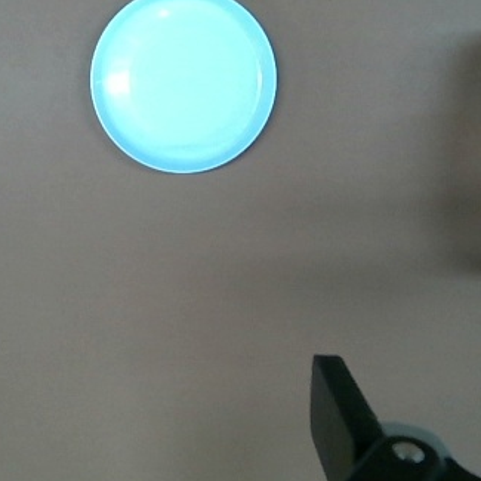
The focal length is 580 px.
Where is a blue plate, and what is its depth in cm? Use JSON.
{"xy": [184, 79], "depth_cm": 58.7}
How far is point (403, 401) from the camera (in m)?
0.614
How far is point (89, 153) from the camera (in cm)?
59.8
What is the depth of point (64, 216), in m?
0.604
